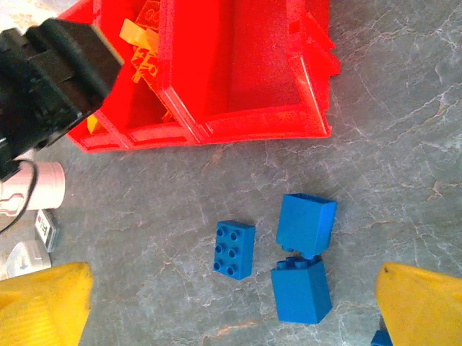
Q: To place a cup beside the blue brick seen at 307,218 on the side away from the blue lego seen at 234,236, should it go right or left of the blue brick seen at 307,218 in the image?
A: Right.
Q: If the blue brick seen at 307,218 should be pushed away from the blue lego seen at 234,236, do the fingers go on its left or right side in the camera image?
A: Left.
